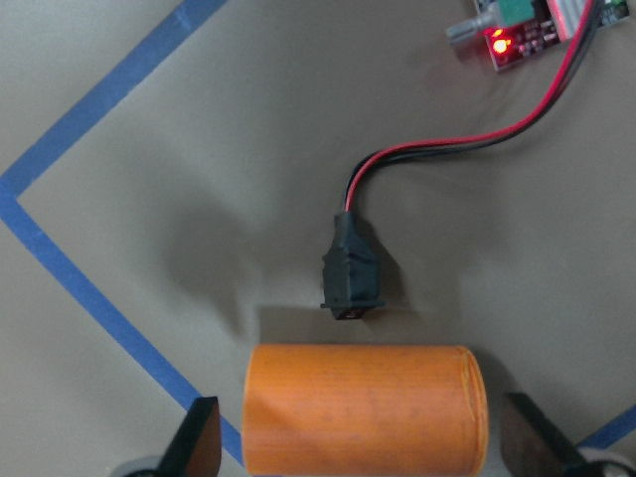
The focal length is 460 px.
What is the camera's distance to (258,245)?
182mm

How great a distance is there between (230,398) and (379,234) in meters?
0.094

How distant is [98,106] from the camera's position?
0.171 metres

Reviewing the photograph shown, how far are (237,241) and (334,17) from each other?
0.297 feet

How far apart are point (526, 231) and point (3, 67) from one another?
0.206m

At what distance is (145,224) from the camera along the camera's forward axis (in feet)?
0.591

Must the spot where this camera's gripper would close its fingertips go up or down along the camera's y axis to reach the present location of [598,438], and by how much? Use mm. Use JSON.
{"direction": "down", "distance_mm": 28}

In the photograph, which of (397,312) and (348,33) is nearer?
(348,33)

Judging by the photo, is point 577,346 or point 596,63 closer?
point 596,63

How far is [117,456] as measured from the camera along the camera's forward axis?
20.1cm

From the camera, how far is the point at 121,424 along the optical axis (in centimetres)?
19.8

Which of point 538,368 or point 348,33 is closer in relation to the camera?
point 348,33

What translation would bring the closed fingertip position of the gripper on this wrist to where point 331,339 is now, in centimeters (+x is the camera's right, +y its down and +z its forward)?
(-0.8, -1.6, 3.1)

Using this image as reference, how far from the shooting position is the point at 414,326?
18.9 centimetres

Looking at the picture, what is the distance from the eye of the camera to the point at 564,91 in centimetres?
17.0

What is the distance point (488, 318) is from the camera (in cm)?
18.8

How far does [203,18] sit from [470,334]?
15.9 centimetres

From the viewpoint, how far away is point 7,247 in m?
0.182

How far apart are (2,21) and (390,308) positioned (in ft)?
0.591

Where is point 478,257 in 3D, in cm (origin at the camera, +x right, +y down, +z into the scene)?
(6.3, 0.7, 18.3)

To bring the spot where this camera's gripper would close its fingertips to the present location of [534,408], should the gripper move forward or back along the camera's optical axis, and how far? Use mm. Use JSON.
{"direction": "back", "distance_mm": 28}

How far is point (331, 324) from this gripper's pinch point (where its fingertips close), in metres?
0.038

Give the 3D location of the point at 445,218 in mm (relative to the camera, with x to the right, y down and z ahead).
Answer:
(49, -9, 179)

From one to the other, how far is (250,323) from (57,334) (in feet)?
0.263

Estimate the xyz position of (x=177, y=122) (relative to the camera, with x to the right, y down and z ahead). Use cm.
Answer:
(-5.4, -4.4, 17.2)
